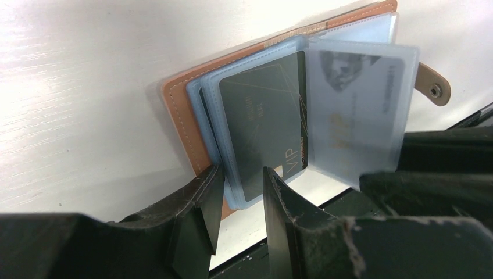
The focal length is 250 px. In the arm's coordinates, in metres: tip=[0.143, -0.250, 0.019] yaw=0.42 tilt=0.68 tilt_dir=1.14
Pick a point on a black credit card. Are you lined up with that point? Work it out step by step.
Black credit card: at (264, 91)
Where the gripper would land, going straight down: (240, 168)
Error right in the image ≈ 0.015 m
Error up in the image ≈ 0.046 m
Image right, in the arm's axes = (cos(yaw), sin(yaw)) = (cos(0.42), sin(0.42)) = (0.913, 0.408)
Image up, in the arm's axes = (-sin(yaw), cos(yaw)) = (-0.408, 0.913)
Move = error right · image right + error up · image up = 0.015 · (0.913, 0.408) + 0.046 · (-0.408, 0.913) = (-0.005, 0.048) m
New position = tip + move = (0.143, -0.250) + (-0.005, 0.048) = (0.138, -0.202) m
Length of the move = √((-0.005)² + 0.048²) = 0.048 m
Lined up (within 0.02 m)? 0.048 ≥ 0.02, so no
